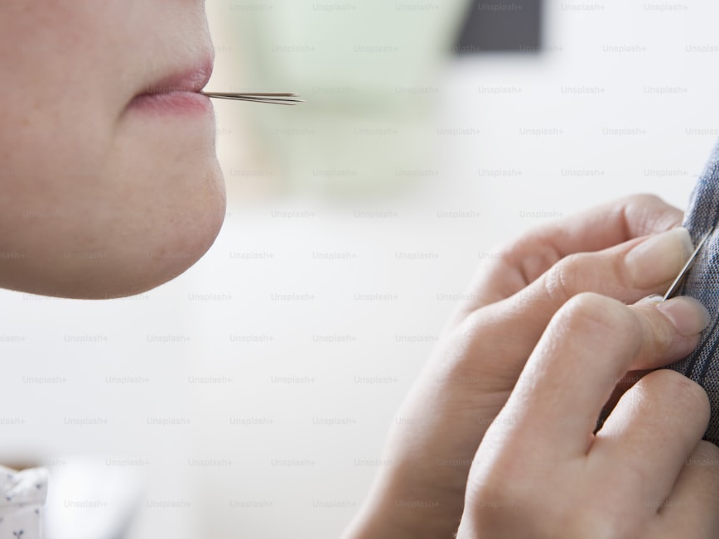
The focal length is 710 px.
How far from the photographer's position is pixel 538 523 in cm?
44

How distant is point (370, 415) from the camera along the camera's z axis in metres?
2.18

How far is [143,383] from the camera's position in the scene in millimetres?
2182

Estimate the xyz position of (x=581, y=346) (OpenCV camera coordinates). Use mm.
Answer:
(140, 49, 446)

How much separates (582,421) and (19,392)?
193cm

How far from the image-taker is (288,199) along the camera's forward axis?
8.05 ft

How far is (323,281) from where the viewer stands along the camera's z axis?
7.67ft

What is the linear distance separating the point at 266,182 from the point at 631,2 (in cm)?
128

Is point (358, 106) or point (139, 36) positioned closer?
point (139, 36)

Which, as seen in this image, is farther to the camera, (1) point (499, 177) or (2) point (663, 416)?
(1) point (499, 177)

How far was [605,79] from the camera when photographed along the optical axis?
7.32 ft

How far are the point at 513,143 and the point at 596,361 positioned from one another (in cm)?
199

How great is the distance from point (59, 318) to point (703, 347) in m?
1.92

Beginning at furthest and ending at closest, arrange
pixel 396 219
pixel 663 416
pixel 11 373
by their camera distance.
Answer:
pixel 396 219, pixel 11 373, pixel 663 416

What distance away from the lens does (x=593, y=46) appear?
2.24 meters

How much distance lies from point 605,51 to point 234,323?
1.46 meters

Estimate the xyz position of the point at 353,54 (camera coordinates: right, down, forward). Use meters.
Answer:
(-0.02, -0.69, 2.27)

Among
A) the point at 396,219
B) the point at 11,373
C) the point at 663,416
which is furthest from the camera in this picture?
the point at 396,219

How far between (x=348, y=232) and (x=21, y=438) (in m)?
1.17

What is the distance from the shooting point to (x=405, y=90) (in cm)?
233

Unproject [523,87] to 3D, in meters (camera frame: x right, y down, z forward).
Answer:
(0.54, -0.60, 2.32)

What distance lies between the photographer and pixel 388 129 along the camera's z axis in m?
2.36
